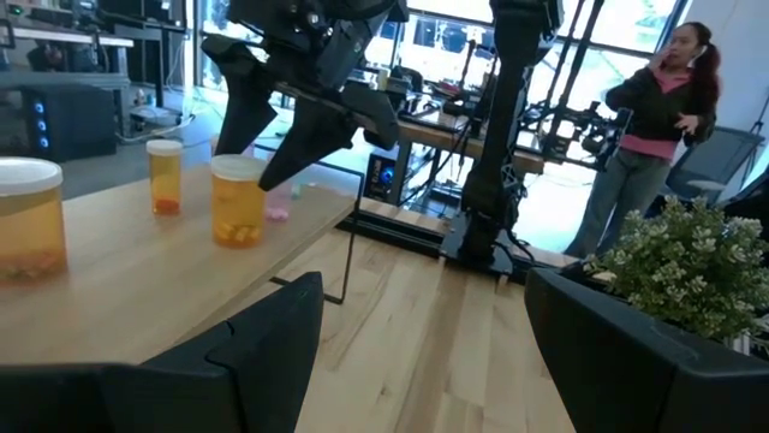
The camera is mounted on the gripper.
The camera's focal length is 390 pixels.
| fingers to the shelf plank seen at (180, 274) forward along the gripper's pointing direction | 14.1 centimeters |
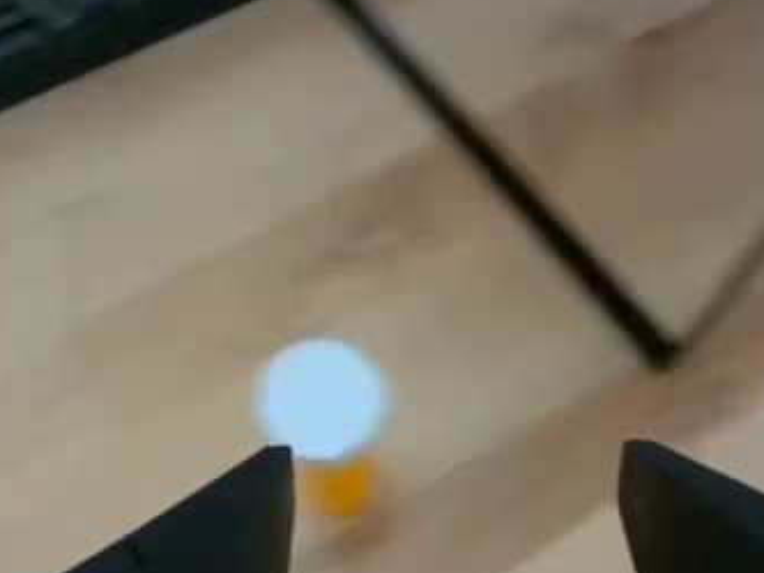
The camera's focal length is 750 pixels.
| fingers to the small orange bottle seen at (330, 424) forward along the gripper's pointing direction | 4.0 centimeters |
